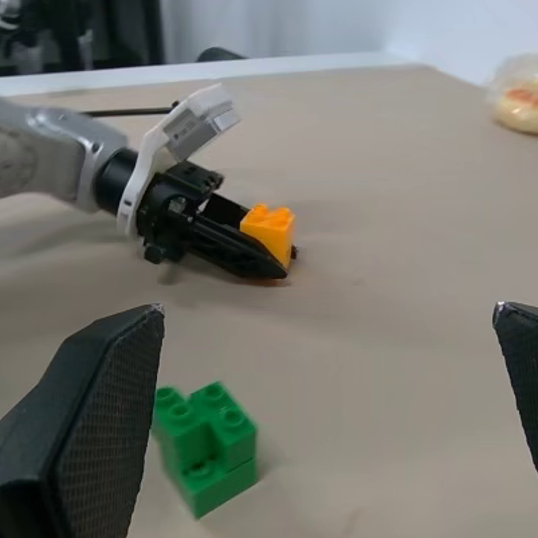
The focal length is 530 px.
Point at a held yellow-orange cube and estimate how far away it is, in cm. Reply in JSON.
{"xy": [266, 228], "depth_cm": 34.8}
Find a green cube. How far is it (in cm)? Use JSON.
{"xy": [208, 444], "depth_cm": 21.2}
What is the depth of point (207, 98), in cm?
32.7
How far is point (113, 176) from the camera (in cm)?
35.1
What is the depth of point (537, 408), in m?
0.088
